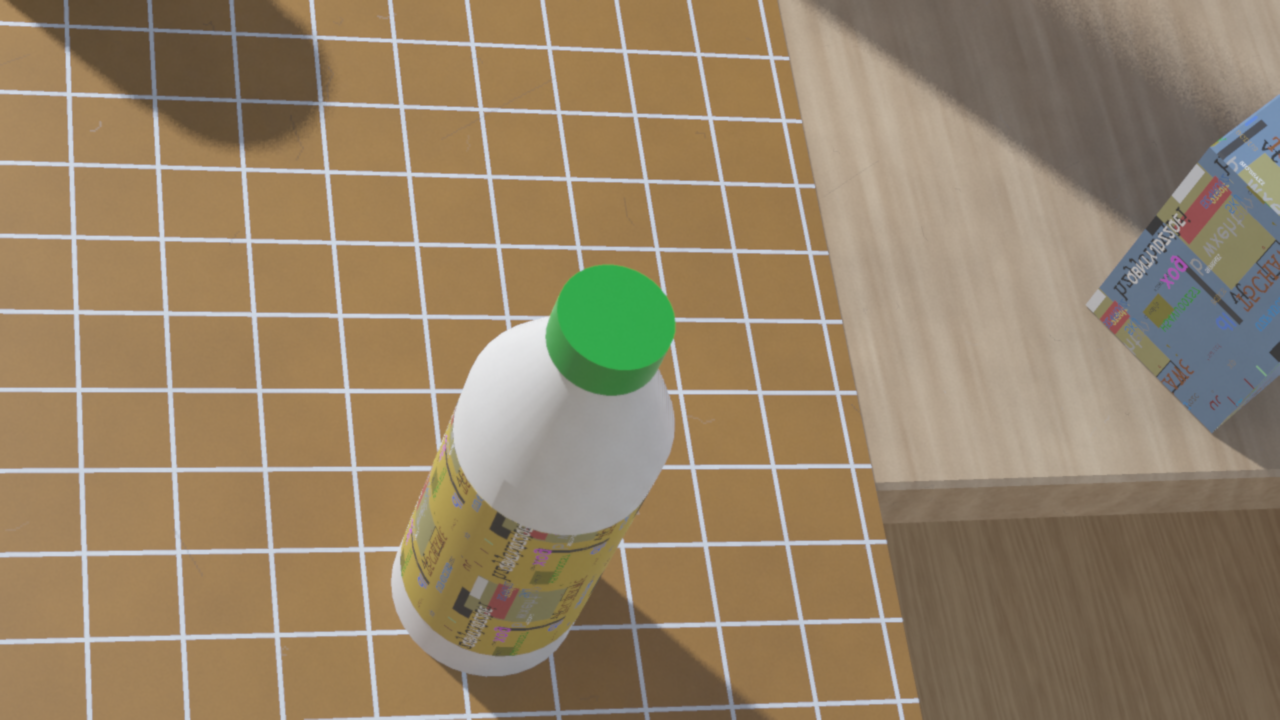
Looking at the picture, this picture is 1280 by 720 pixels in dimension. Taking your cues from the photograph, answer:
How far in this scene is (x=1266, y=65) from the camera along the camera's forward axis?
934 millimetres

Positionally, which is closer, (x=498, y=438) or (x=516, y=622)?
(x=498, y=438)

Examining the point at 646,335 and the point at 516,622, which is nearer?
the point at 646,335

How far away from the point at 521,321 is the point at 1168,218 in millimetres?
211

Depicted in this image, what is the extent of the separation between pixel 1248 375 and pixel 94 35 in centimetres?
39.1

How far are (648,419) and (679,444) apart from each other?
15.3 cm

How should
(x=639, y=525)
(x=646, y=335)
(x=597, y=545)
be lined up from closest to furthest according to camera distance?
(x=646, y=335), (x=597, y=545), (x=639, y=525)

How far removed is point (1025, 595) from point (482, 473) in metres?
0.954

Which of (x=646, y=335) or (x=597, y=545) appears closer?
(x=646, y=335)

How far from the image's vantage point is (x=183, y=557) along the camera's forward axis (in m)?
0.722

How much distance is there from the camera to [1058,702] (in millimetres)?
1513

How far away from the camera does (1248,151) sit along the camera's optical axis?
77.6 centimetres

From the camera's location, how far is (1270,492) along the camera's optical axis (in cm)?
85.3

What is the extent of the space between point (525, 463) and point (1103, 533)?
101.0cm

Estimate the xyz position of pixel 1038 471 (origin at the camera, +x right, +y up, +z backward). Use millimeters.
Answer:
(130, -37, -815)

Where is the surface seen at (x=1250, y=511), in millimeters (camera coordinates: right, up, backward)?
(398, -99, -1621)

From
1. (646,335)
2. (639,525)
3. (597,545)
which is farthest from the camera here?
(639,525)

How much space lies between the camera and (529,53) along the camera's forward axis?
84.6cm

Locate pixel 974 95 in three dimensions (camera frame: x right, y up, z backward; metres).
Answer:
(0.119, 0.094, -0.889)

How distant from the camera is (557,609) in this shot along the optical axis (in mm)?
695

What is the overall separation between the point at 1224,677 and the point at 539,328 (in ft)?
3.353

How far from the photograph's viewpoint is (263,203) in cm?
78.9

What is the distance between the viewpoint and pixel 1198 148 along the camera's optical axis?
904 millimetres
